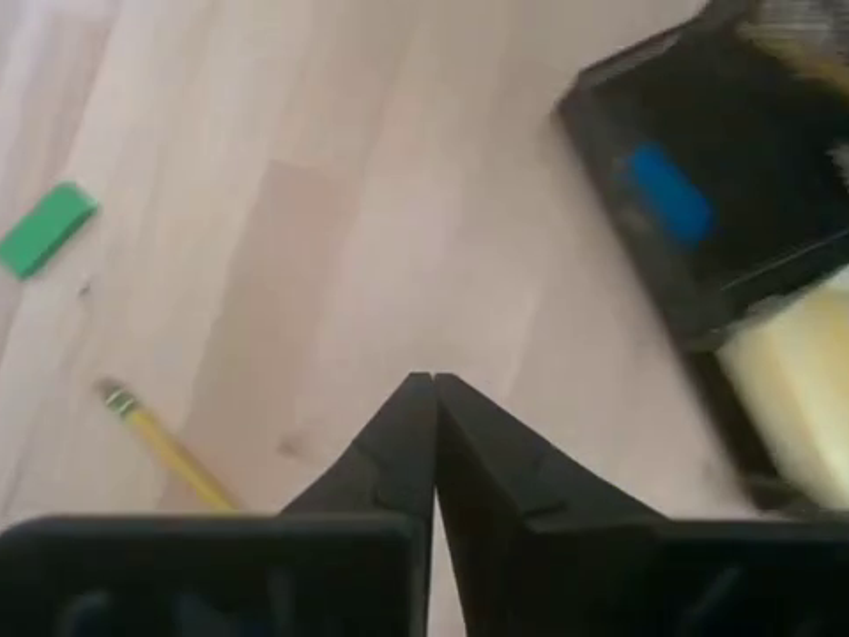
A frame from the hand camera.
**Question:** If the robot's leftward approach in the camera view was meant to end in line with the blue block seen at 667,191, which error did it make, stopped short or overshot?
**Answer:** overshot

**Question:** Which direction in the camera image, right or left, would you advise sending the gripper so it ends up farther from the blue block seen at 667,191?
**Answer:** left

